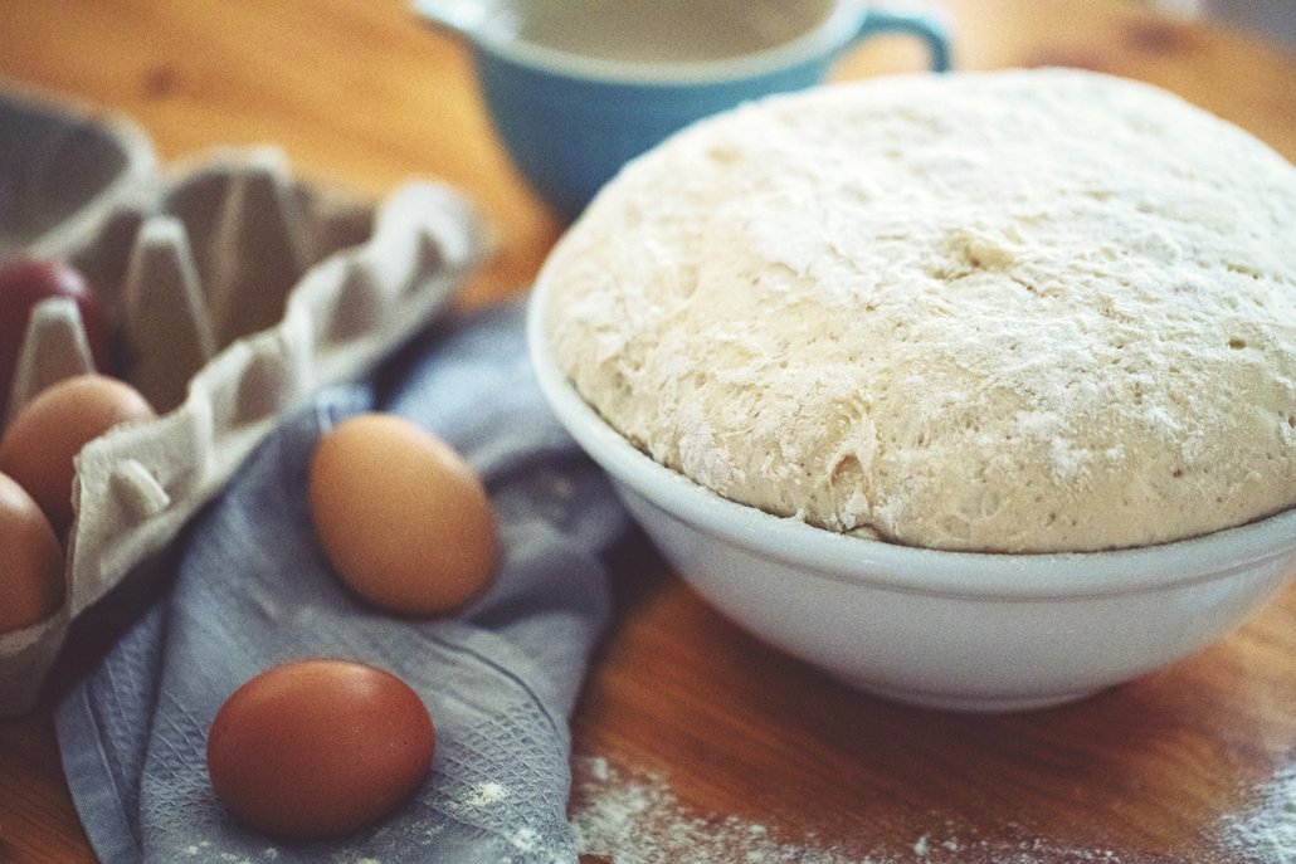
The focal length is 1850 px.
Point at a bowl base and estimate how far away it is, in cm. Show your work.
Pixel: (975, 698)
Opposite edges: (853, 683), (1105, 688)
Size in the image = √((1105 - 853)² + (688 - 683)²) = 252 px
Real size ≈ 6.9 cm
Depth = focal length × real size / size in the image = 1850 × 6.9 / 252 = 50.7 cm
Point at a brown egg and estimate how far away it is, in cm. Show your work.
Pixel: (318, 747)
Opposite edges: (208, 769), (430, 727)
Size in the image = √((430 - 208)² + (769 - 727)²) = 226 px
Real size ≈ 5.7 cm
Depth = focal length × real size / size in the image = 1850 × 5.7 / 226 = 46.7 cm
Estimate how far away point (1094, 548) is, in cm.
44.3
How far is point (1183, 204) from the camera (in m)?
0.49
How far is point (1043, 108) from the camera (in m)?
0.55
